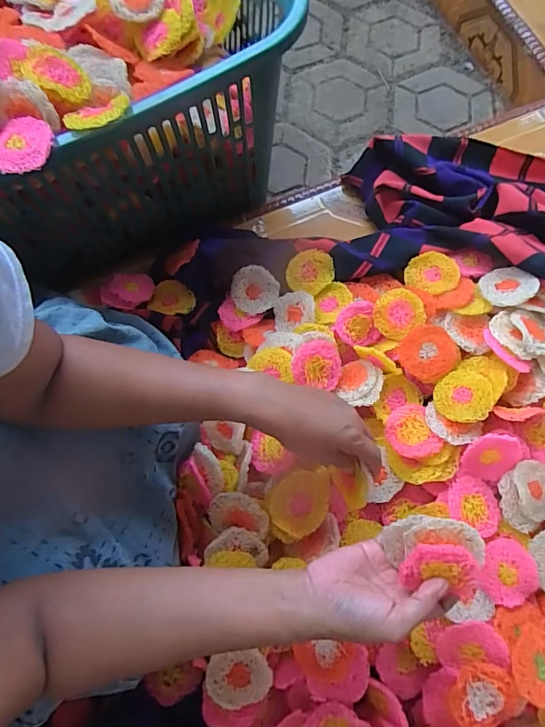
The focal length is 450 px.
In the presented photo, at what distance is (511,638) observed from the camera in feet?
1.446

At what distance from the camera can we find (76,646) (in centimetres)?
35.5

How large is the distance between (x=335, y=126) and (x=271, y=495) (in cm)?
67.1

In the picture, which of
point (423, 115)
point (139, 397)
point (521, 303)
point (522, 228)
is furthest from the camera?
point (423, 115)

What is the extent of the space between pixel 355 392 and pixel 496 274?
24.1 centimetres

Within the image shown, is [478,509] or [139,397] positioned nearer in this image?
[139,397]

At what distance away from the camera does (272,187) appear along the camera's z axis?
30.34 inches

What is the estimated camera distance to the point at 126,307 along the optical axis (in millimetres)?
590

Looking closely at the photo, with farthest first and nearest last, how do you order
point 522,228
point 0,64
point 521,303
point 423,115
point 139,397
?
point 423,115 > point 522,228 > point 521,303 > point 0,64 > point 139,397

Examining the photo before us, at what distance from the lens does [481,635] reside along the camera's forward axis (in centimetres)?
44.1

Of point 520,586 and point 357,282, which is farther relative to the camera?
point 357,282

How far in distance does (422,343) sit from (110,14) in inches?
21.63

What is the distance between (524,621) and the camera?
0.452m

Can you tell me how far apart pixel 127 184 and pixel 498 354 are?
48.4 centimetres

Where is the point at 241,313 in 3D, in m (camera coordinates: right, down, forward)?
(-0.041, -0.067, 0.599)

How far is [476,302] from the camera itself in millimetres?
541

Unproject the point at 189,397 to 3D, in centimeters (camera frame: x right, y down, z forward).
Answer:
(-7.3, 2.9, 40.4)

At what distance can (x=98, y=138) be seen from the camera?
44.1cm

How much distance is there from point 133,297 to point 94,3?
1.159ft

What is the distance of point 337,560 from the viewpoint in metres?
0.401

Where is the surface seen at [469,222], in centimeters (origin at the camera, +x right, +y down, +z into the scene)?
(26.5, -19.0, 58.3)

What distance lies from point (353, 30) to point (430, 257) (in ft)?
1.946
